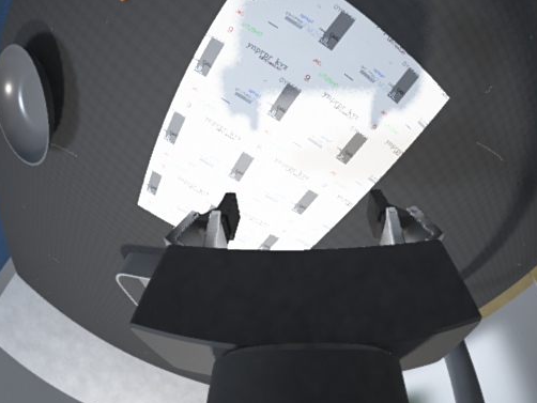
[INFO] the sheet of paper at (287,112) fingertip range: 8 cm
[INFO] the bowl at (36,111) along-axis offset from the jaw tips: 5 cm
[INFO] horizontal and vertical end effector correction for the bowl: Left 34 cm / up 8 cm
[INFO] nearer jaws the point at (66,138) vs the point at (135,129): The point at (135,129)
